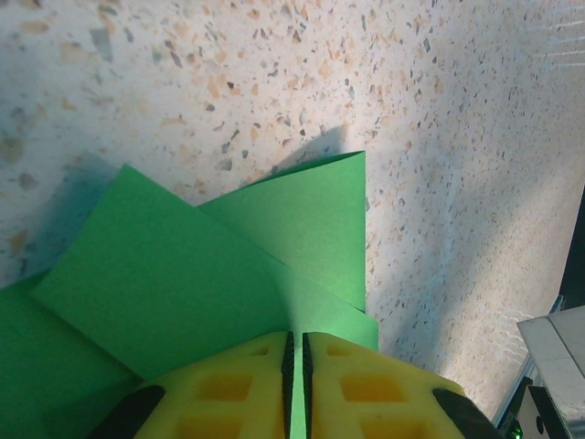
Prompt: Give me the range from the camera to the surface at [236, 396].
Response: Approximately 6.9 cm.

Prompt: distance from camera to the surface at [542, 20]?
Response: Approximately 19.6 cm.

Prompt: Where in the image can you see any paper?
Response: [183, 274]

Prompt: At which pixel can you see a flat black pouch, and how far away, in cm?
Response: No flat black pouch in view.

